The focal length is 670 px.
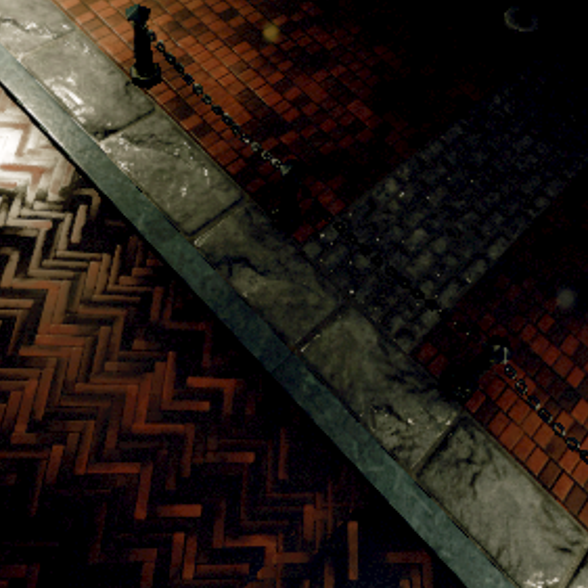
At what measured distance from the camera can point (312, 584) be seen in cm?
504

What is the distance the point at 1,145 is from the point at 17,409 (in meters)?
2.30

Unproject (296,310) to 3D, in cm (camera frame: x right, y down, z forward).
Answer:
(5, 8, 560)

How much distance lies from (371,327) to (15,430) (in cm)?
260

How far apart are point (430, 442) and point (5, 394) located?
3063 millimetres

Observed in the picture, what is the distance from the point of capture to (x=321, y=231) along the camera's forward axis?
5.89 metres

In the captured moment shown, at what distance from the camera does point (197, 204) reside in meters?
5.90

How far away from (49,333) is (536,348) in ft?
12.6

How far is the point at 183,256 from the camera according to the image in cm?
569

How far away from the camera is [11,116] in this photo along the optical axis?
6.25 m

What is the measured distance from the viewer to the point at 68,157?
6.04 metres

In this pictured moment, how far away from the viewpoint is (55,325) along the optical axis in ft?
18.3

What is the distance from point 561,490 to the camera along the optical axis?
524cm

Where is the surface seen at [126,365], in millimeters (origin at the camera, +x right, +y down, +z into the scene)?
(-1197, 453, 5497)

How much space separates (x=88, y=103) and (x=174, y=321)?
2.21 meters

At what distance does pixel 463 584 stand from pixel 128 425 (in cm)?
257

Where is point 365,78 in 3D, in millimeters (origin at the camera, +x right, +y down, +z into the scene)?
(739, -2249, 6647)

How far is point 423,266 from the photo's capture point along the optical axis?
5.84 meters
